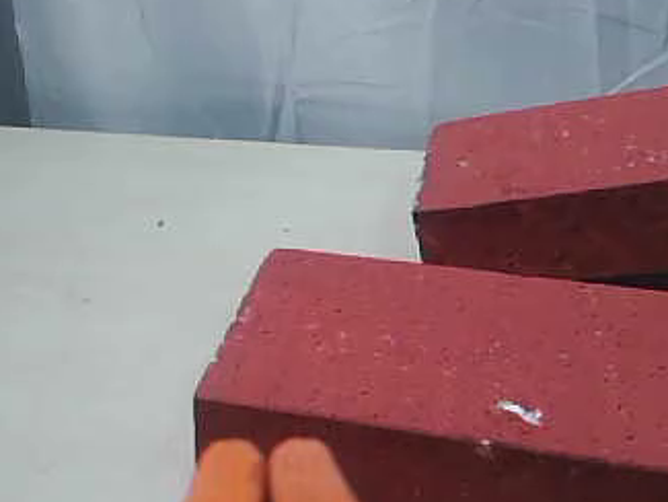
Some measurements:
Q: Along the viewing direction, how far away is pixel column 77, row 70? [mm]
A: 728mm
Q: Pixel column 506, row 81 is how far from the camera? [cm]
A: 71.0cm
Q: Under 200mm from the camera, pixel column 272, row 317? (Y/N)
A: N
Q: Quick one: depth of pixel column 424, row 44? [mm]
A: 701mm
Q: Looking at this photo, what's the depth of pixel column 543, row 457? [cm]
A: 35.5cm
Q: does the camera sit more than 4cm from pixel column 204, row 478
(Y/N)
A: Y
